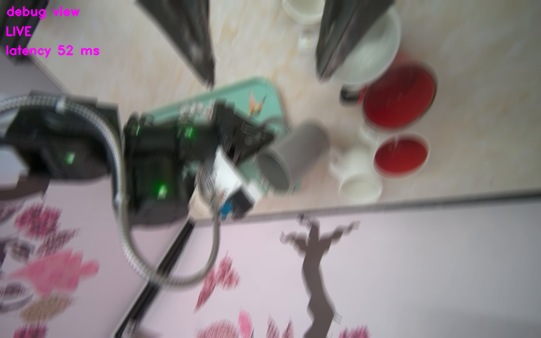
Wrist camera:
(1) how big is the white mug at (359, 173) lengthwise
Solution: Around 11.3 cm
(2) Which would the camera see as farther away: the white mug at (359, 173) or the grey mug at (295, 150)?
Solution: The white mug
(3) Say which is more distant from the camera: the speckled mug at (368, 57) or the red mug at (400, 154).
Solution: The red mug
